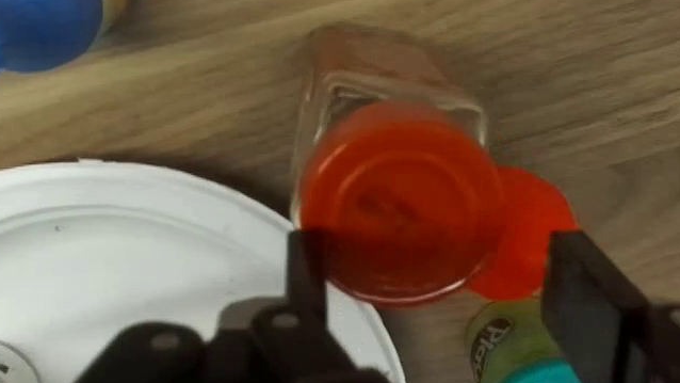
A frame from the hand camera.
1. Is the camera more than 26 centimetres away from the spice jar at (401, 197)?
No.
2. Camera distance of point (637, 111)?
Its depth is about 27.5 centimetres.
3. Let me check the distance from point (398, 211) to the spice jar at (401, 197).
Around 0.3 centimetres.
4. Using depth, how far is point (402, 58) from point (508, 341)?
Just about 11.1 centimetres.
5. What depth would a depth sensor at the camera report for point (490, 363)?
Roughly 27.4 centimetres from the viewpoint.
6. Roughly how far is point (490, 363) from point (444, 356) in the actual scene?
Looks like 3.7 centimetres.
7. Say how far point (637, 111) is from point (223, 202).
Around 14.6 centimetres, point to point.
